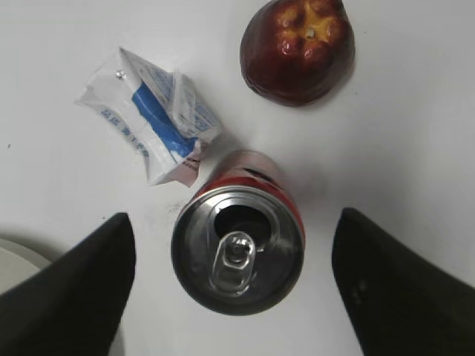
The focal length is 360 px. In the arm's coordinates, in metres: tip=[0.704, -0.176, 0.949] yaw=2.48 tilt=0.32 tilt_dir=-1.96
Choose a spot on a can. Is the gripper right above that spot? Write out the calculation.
Can: pixel (238, 241)
Going straight down, the gripper lands at: (239, 220)
Error right in the picture: about -0.001 m
Error up in the picture: about -0.008 m
Picture right, in the arm's axes = (cos(yaw), sin(yaw)) = (cos(2.48), sin(2.48)) = (-0.789, 0.614)
Picture up, in the arm's axes = (-sin(yaw), cos(yaw)) = (-0.614, -0.789)
Move = error right * picture right + error up * picture up = -0.001 * (-0.789, 0.614) + (-0.008) * (-0.614, -0.789) = (0.006, 0.006) m
Target = tip + move = (0.704, -0.176) + (0.006, 0.006) = (0.710, -0.170) m
Length of the move = sqrt(0.006^2 + 0.006^2) = 0.008 m
Lined up (within 0.02 m)? 0.008 < 0.02, so yes
